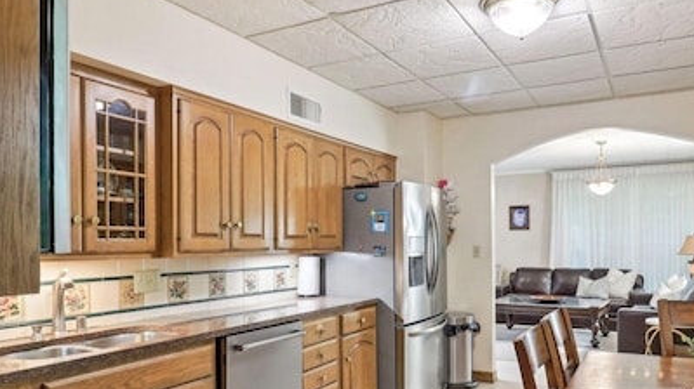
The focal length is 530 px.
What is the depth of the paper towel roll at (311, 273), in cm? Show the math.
Edges: (309, 255), (309, 297)
Actual size ≈ 31.3 cm
Size in the image = 297 - 255 = 42 px
Distance from the camera = focal length × actual size / size in the image = 530 × 31.3 / 42 = 395.0 cm
